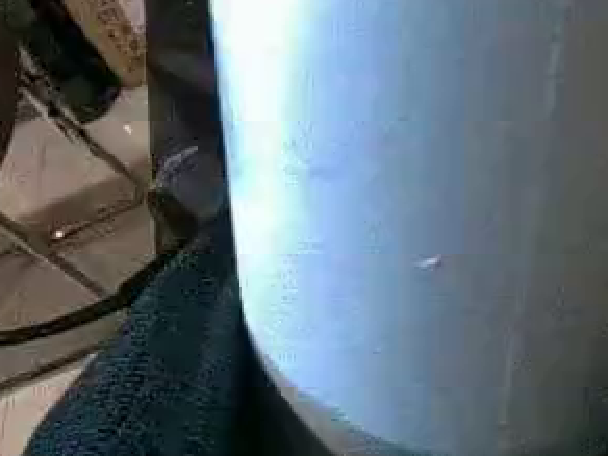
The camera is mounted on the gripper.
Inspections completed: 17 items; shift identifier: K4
**Report the depth value at the spot at pixel [409, 438]. A rough figure will do.**
3 in

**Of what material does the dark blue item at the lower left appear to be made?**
Fabric

**Could you estimate how far the point seen at [471, 63] is from the camera? A rough figure will do.**
2 in

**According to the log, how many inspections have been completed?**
17 items

**Give me the range from the camera to the spot at pixel [275, 334]. A rough figure will do.**
3 in

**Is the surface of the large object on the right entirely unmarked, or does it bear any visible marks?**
It is mostly smooth but bears a small, light mark.

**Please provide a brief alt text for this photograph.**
A smooth, pale, rounded object fills the right side of the view, with dark fabric and a cluttered floor to its left.

